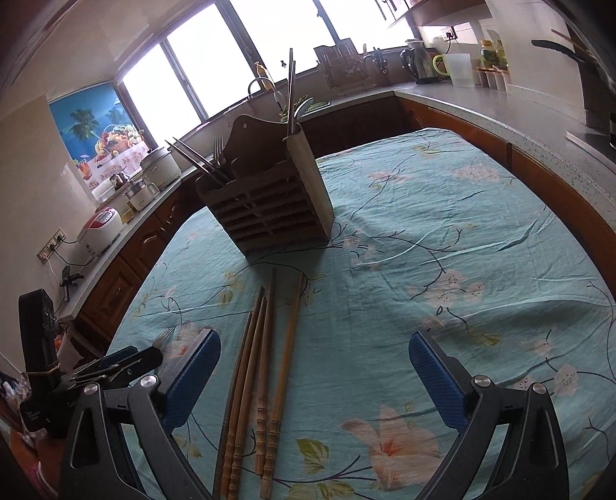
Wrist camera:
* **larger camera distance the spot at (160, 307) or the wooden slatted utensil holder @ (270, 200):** The spot at (160, 307).
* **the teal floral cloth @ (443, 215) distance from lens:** 23.5 cm.
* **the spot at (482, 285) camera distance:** 15.9 cm.
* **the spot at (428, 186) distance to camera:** 28.4 cm.
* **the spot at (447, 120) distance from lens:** 47.6 cm.
